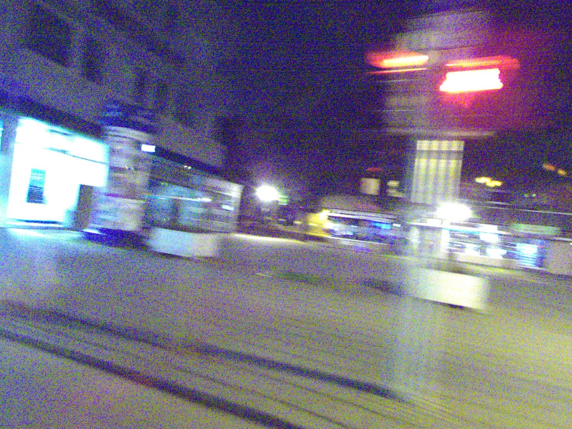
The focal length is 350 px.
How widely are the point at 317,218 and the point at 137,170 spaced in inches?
2357

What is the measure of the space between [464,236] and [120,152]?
2658cm

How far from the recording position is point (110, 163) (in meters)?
10.8

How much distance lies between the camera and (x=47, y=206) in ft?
44.7

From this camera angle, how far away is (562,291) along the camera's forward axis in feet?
44.0

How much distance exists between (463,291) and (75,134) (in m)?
13.3

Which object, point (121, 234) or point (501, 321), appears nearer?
point (501, 321)

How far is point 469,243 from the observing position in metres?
28.0

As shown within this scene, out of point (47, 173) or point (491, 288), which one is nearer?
point (491, 288)

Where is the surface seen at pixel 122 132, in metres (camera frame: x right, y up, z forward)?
(-4.80, 2.31, 10.82)

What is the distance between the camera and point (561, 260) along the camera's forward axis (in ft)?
83.3

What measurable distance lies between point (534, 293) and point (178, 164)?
16.1 metres

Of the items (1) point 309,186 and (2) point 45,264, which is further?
(1) point 309,186

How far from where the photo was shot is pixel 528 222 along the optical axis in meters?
25.6

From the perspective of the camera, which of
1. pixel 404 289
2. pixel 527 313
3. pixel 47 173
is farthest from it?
pixel 47 173

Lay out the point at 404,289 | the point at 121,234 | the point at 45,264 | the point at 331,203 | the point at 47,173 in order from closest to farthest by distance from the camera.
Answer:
the point at 45,264 → the point at 404,289 → the point at 121,234 → the point at 47,173 → the point at 331,203

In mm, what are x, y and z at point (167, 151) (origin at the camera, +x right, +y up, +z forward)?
(-5526, 2853, 17062)

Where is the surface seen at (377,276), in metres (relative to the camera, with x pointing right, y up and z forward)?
(2.97, -1.93, 11.20)

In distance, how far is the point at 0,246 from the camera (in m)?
8.36

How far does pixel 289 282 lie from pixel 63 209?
1008 cm

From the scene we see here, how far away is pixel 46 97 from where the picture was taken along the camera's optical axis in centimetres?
1210

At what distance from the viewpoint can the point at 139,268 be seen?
302 inches

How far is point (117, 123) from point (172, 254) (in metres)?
4.14
